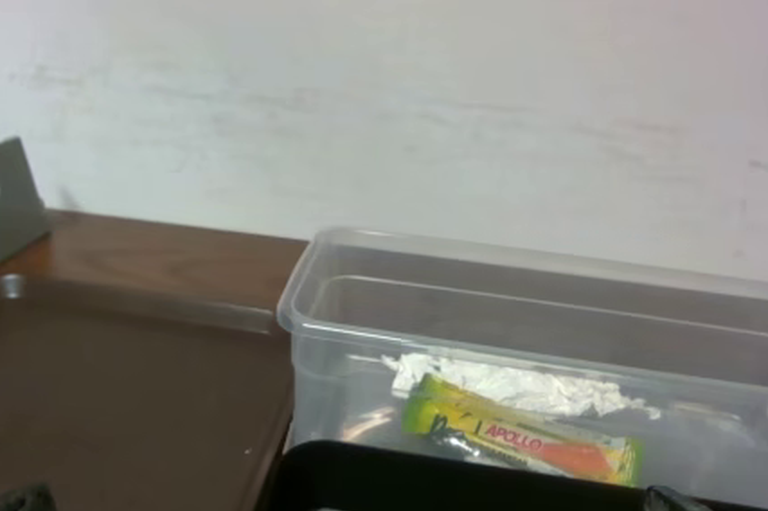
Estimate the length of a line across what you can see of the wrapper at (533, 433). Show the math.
Physical span ≈ 12.9 cm
Edges: (406, 399), (639, 462)
Span in pixels = √((639 - 406)² + (462 - 399)²) = 241 px
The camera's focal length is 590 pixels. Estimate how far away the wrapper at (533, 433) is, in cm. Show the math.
Distance = focal length × physical span / span in pixels = 590 × 12.9 / 241 = 31.6 cm
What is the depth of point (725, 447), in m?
0.29
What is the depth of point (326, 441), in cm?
29.9
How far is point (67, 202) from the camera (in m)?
0.65
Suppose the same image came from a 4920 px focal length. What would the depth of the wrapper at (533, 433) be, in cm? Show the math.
Distance = focal length × physical span / span in pixels = 4920 × 12.9 / 241 = 263.4 cm
